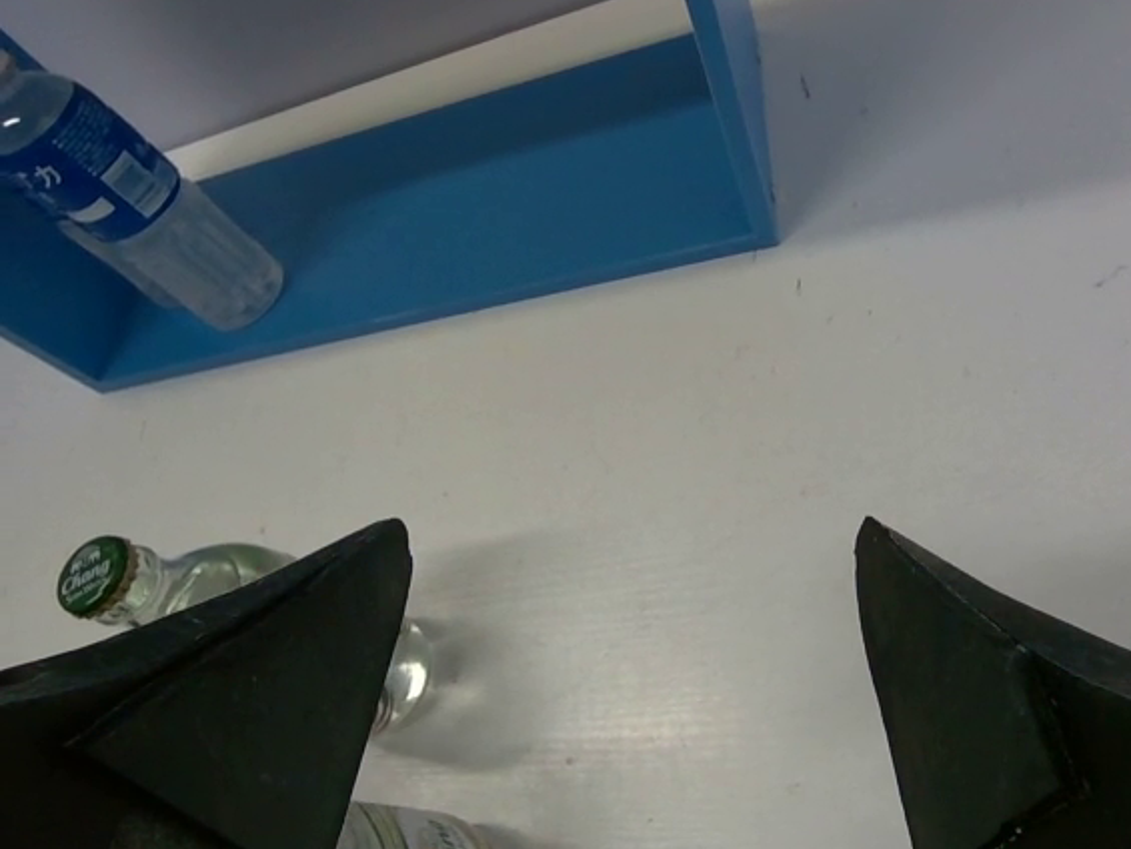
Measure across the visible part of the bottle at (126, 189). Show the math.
Actual span ≈ 6.3 cm
Opposite edges: (91, 236), (157, 150)
Apparent span = √((157 − 91)² + (236 − 150)²) = 108 px
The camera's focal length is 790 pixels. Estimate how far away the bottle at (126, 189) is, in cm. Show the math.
Depth = focal length × actual span / apparent span = 790 × 6.3 / 108 = 46.1 cm
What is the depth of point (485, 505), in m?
0.42
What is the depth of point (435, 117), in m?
0.59
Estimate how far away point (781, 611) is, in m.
0.35
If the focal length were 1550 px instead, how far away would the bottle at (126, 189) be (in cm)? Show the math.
Depth = focal length × actual span / apparent span = 1550 × 6.3 / 108 = 90.4 cm
